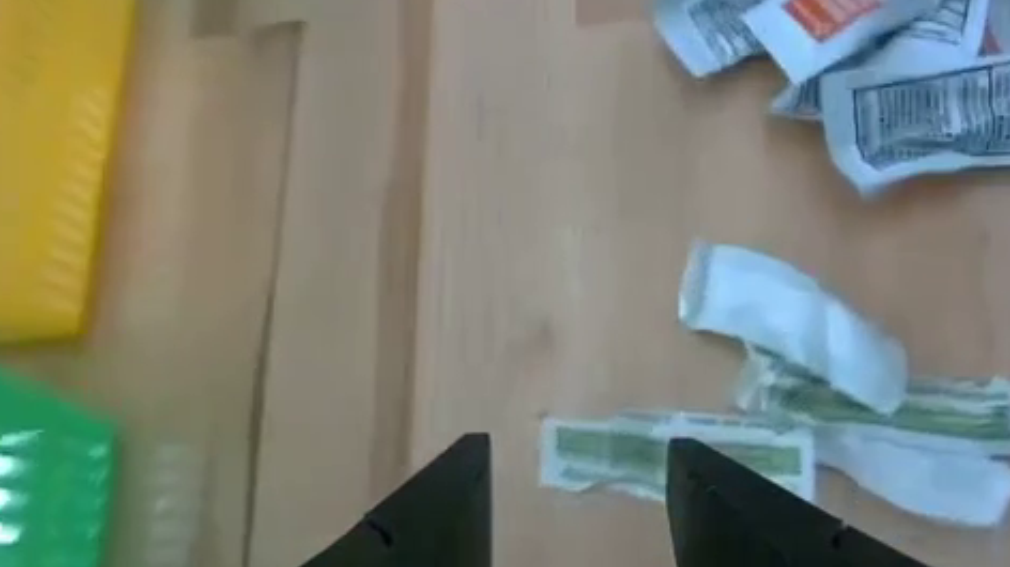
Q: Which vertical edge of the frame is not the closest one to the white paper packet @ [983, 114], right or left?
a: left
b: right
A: a: left
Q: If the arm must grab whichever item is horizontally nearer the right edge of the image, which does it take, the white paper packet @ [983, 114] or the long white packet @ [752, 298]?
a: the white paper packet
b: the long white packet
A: a: the white paper packet
